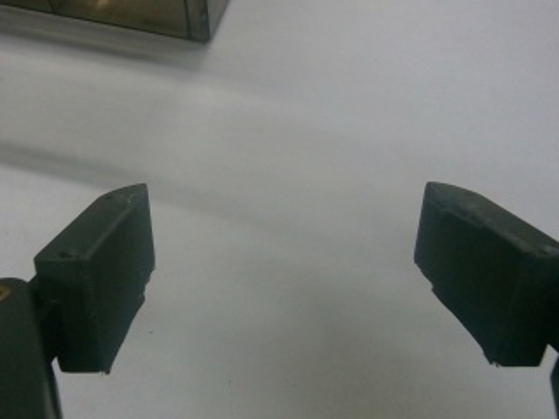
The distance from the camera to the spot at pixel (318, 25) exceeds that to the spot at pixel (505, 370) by 0.071 m.
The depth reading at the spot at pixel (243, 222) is 0.147 m.
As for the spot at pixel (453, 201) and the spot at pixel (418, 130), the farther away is the spot at pixel (418, 130).
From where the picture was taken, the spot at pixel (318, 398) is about 0.122 m away.
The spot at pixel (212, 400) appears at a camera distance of 0.119 m.
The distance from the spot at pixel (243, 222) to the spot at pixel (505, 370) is 0.104 m.
